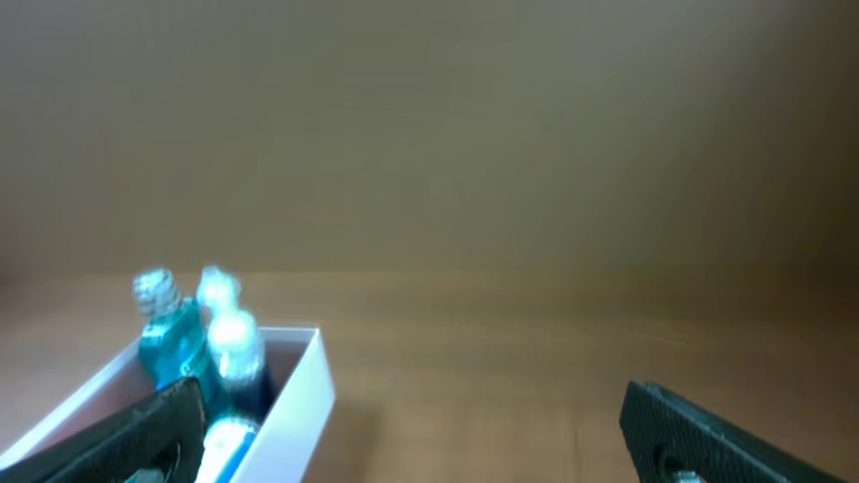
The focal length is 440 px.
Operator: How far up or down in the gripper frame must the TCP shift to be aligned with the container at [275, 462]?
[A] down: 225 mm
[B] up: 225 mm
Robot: A
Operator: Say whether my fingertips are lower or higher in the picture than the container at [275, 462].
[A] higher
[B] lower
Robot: A
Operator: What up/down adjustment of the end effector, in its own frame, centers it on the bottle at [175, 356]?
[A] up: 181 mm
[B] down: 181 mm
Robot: B
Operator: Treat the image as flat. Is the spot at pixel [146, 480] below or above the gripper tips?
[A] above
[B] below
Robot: B
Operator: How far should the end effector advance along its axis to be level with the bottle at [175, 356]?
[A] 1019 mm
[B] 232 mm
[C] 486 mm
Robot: B
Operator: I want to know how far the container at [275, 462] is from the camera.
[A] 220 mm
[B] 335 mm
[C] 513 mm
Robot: B
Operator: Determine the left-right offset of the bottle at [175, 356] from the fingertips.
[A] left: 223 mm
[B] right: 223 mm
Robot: A
